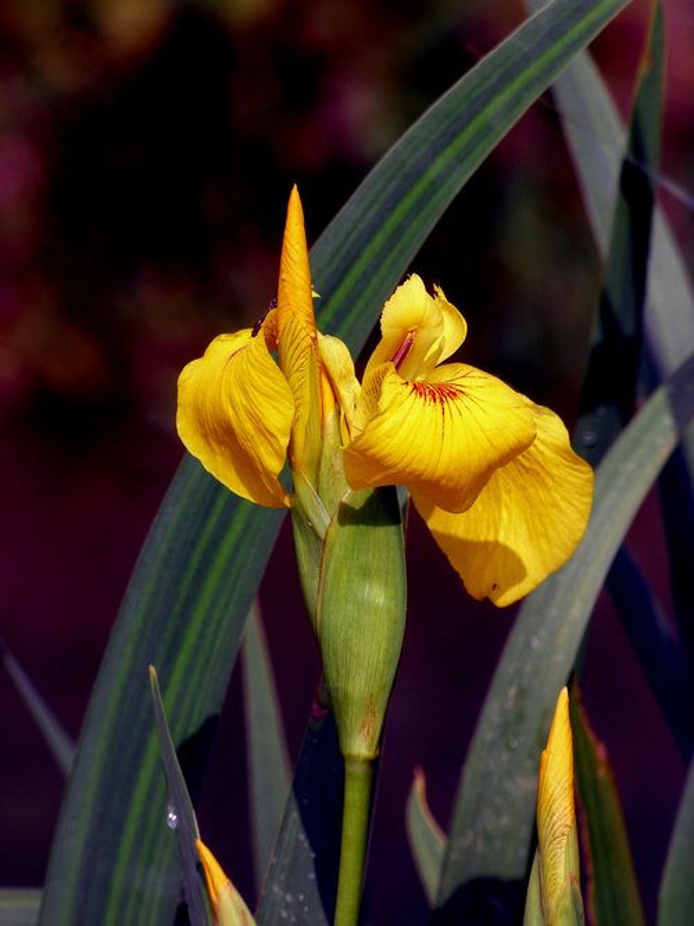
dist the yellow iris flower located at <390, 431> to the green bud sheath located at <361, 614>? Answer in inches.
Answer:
Roughly 1.5 inches
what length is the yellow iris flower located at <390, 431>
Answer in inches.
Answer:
Roughly 3.2 inches
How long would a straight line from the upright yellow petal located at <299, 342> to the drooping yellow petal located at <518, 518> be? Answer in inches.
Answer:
Roughly 2.3 inches
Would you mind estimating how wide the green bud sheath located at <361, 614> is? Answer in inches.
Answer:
Roughly 0.6 inches
